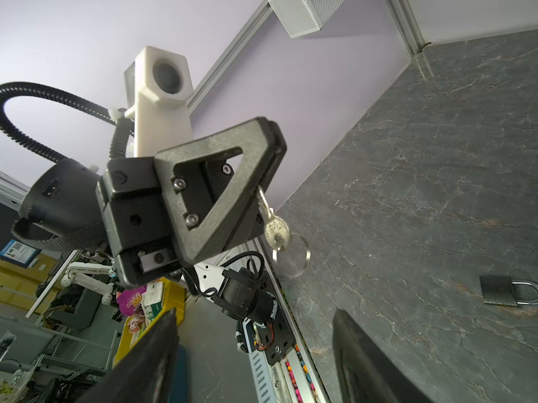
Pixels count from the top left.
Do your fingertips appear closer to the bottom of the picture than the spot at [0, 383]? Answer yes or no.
No.
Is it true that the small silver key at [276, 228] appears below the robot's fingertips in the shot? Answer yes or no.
No.
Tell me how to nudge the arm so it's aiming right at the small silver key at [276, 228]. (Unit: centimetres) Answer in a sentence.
To center the small silver key at [276, 228] on the tool axis, the gripper moves 1.2cm to the right and 2.5cm up.
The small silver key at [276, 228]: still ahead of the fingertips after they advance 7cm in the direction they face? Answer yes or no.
no
